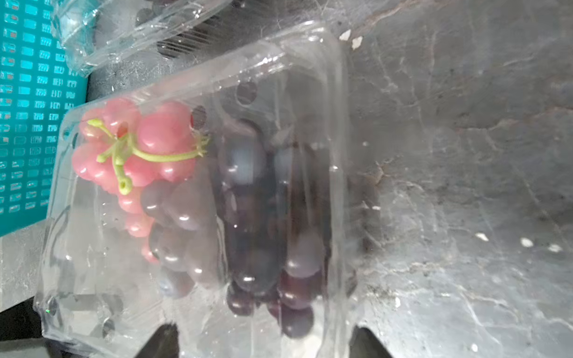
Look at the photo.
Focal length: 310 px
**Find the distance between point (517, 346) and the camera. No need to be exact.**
13 centimetres.

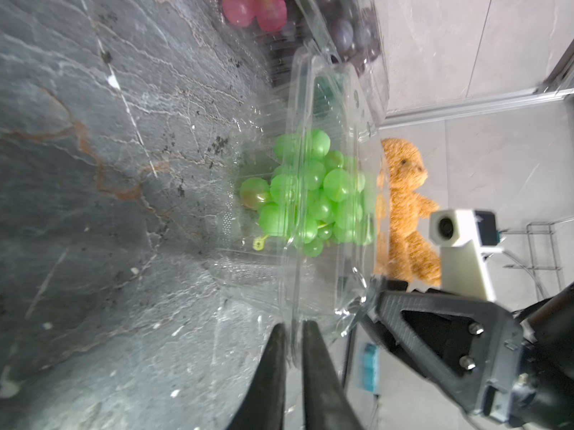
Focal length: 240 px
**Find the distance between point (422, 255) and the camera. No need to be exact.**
49 centimetres.

